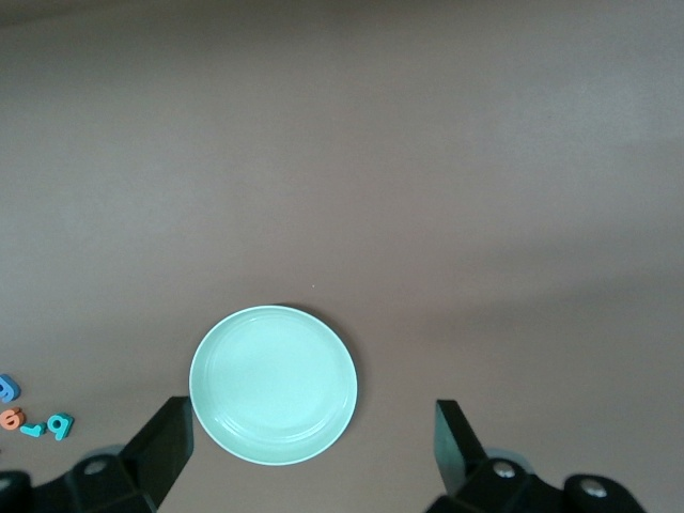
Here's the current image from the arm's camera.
The camera is separated from the spot at pixel (174, 452) by 134 mm.
The distance from the camera to the spot at pixel (154, 296) is 504 mm.
The camera is separated from the spot at pixel (467, 312) by 492 mm.
Seen from the camera, the spot at pixel (214, 214) lies at a depth of 489 mm.
In this image, the depth of the spot at pixel (543, 360) is roughly 494 mm.
In camera coordinates, the spot at pixel (58, 436) has a depth of 523 mm.
The spot at pixel (556, 40) sits 451 mm from the camera.
